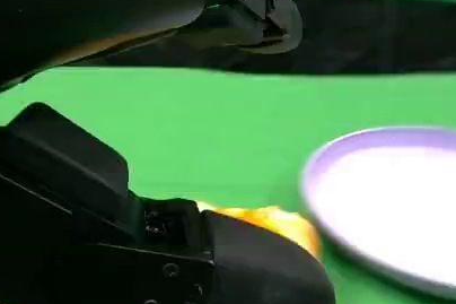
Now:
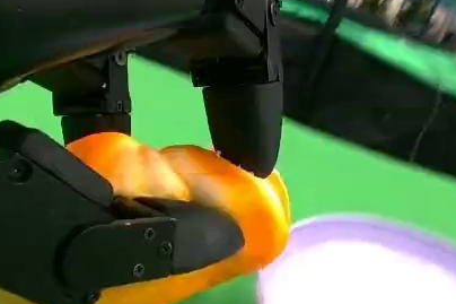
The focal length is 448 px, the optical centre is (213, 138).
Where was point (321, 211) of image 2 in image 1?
[329, 139]
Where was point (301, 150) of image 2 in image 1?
[296, 96]
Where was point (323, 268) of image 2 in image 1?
[346, 177]
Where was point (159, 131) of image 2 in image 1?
[186, 123]
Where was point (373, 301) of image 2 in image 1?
[385, 186]
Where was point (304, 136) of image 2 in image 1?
[293, 83]
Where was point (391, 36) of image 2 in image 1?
out of view
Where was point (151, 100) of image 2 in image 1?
[164, 99]
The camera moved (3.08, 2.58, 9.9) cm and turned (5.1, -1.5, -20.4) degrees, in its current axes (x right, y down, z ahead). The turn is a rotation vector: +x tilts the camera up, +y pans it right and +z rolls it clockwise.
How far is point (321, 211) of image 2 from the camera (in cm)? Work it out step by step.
In image 1: (329, 139)
Lens distortion: small
With the camera's turn undone = (329, 139) rotated by (-5.1, 1.5, 20.4) degrees = (328, 221)
Disparity in y = 221 − 211 = 10 px
Pixels from centre = 221 − 138 = 83 px
Depth = (focal length × move down − pixels from centre × move ahead) / disparity = (448 × 2.58 − 83 × 9.9) / 10 = (1155.84 − 821.7) / 10 = 334.14 / 10 = 33.4 cm
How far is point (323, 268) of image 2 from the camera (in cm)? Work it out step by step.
In image 1: (346, 177)
Lens distortion: small
With the camera's turn undone = (346, 177) rotated by (-5.1, 1.5, 20.4) degrees = (331, 265)
Disparity in x = 331 − 323 = 8 px, too small to triangulate
Estimated depth ≈ 24.4 cm
